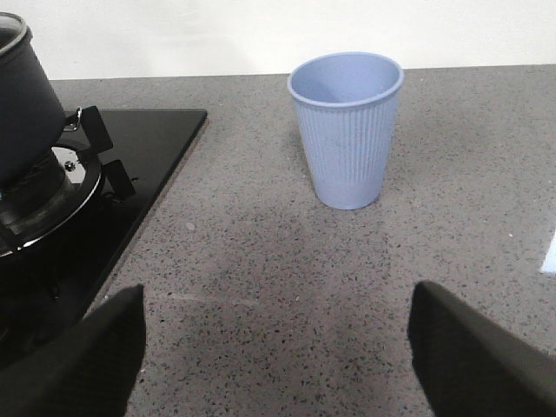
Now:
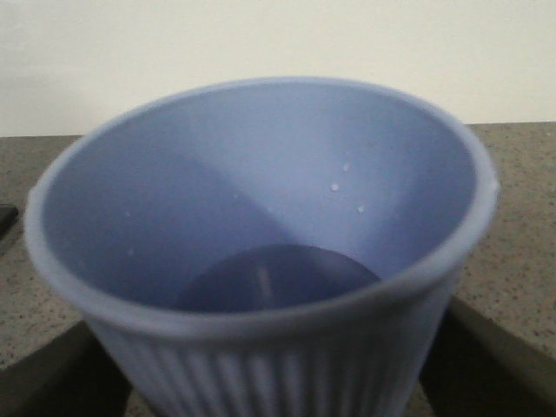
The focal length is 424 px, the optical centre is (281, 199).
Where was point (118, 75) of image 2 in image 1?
[248, 39]
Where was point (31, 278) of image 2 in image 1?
[224, 142]
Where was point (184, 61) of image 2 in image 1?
[287, 30]
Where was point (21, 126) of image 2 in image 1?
[187, 70]
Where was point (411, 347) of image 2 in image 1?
on the gripper
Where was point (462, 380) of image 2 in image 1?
on the gripper
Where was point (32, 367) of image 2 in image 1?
on the gripper
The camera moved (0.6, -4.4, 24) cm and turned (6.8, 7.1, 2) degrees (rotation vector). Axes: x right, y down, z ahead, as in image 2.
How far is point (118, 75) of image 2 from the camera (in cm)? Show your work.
In image 1: (248, 39)
Lens distortion: small
With the camera's turn undone = (248, 39) rotated by (-6.8, -7.1, -2) degrees = (192, 94)
Parallax in x = 192 - 118 = 74 px
Pixels from centre = 192 - 281 = -89 px
Depth = (focal length × move right - pixels from centre × move ahead) / parallax = (424 × 0.6 - (-89) × 24) / 74 = (254.4 - (-2136)) / 74 = 2390.4 / 74 = 32.3 cm
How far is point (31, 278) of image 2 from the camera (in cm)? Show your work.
In image 1: (224, 142)
Lens distortion: small
With the camera's turn undone = (224, 142) rotated by (-6.8, -7.1, -2) degrees = (169, 195)
Parallax in x = 169 - 31 = 138 px
Pixels from centre = 169 - 281 = -112 px
Depth = (focal length × move right - pixels from centre × move ahead) / parallax = (424 × 0.6 - (-112) × 24) / 138 = (254.4 - (-2688)) / 138 = 2942.4 / 138 = 21.3 cm
